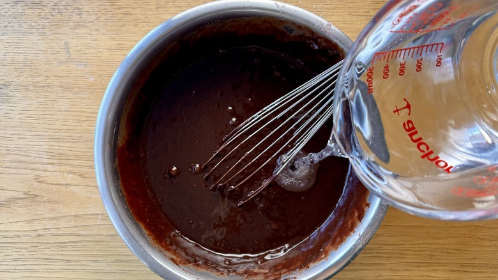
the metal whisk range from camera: 45.7 centimeters
